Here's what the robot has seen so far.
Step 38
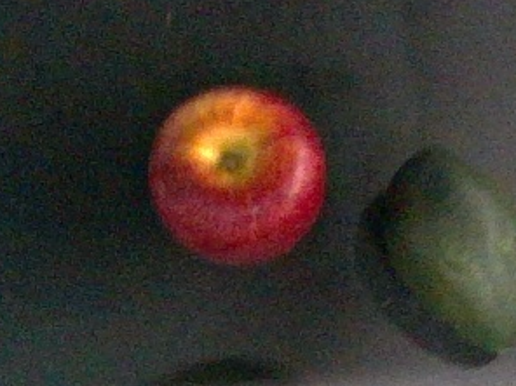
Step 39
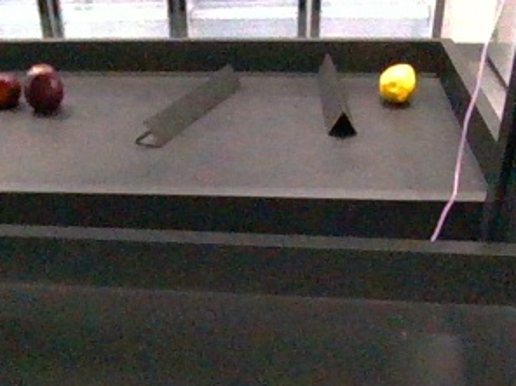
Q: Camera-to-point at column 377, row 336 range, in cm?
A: ~74.7 centimetres.
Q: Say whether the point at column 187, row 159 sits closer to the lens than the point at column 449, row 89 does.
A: Yep.
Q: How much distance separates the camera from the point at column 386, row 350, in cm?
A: ~72.6 centimetres.
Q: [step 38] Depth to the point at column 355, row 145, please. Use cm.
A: ~37.4 centimetres.
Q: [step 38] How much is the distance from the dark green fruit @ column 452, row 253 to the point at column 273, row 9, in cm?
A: ~17.9 centimetres.
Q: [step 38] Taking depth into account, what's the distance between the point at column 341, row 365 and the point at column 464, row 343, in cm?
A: ~6.1 centimetres.
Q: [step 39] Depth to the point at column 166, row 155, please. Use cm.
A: ~116.3 centimetres.
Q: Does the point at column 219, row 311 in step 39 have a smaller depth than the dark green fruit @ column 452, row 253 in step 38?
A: Nope.
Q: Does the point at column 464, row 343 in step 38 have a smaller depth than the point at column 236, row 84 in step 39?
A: Yep.
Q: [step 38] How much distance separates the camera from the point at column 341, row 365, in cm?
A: ~33.2 centimetres.
